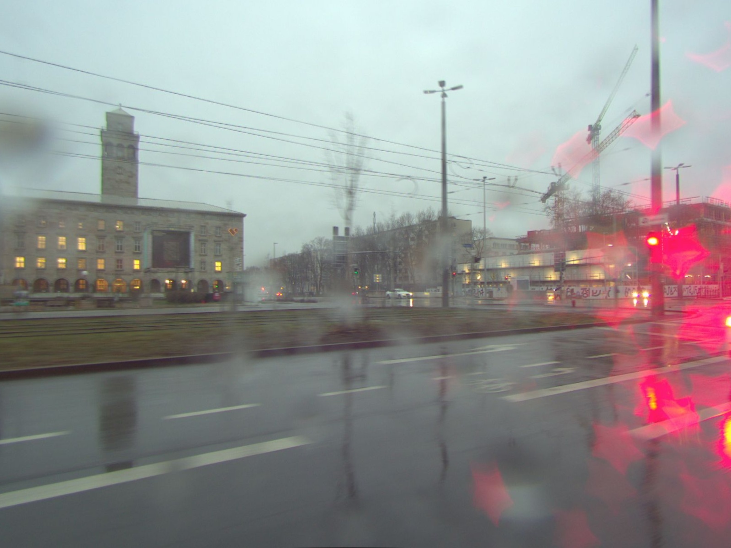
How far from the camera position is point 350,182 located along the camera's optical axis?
12.2 meters

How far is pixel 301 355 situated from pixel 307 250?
1610 inches

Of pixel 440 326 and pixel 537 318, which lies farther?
pixel 537 318

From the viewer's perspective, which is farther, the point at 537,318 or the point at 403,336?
the point at 537,318

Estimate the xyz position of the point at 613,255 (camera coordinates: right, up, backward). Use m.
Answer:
(11.50, 0.82, -21.33)

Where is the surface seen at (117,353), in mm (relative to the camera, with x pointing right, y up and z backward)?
(-4528, -1383, -8024)

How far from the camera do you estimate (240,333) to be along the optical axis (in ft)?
36.5

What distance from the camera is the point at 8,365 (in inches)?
271

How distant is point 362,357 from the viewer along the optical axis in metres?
12.1

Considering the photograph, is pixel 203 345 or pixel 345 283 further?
pixel 345 283

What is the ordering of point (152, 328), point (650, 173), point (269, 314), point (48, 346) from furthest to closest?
point (650, 173) → point (269, 314) → point (152, 328) → point (48, 346)

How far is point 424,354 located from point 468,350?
3.83 feet

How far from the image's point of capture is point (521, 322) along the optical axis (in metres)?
14.2

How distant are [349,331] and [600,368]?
5844mm

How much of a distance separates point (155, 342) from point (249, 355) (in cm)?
254

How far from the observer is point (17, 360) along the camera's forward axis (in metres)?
7.23

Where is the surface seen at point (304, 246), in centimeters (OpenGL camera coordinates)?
(-678, 290, -4953)

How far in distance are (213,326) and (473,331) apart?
7.24 m

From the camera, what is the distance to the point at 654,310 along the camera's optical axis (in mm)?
20013

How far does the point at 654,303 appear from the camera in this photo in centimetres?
1999

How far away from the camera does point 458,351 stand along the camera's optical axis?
940 centimetres

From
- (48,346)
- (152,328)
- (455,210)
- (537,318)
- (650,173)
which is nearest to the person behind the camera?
(48,346)

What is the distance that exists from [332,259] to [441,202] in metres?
18.7
